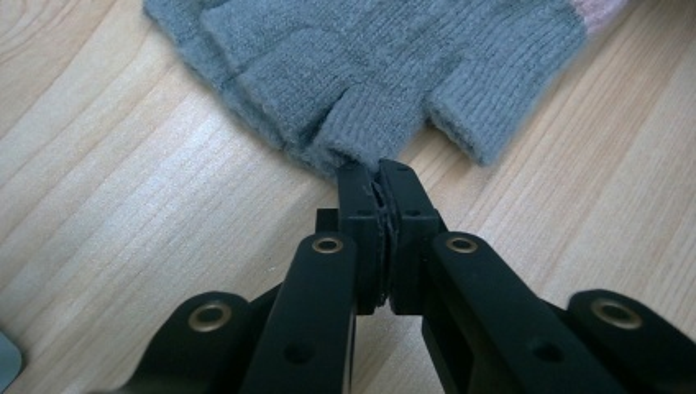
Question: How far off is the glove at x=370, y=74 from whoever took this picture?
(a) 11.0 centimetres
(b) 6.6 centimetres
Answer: a

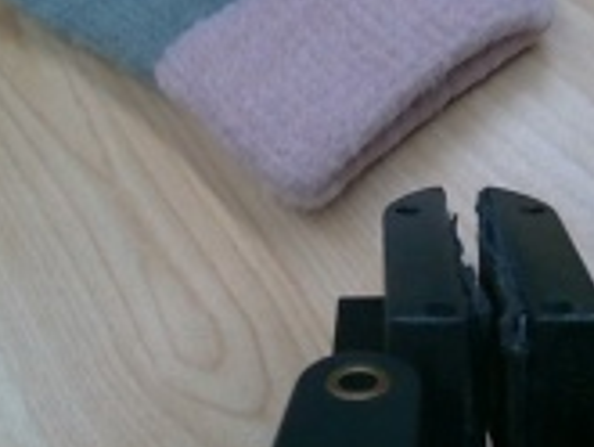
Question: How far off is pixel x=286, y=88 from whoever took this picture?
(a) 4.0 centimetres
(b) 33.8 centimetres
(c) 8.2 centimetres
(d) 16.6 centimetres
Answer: d

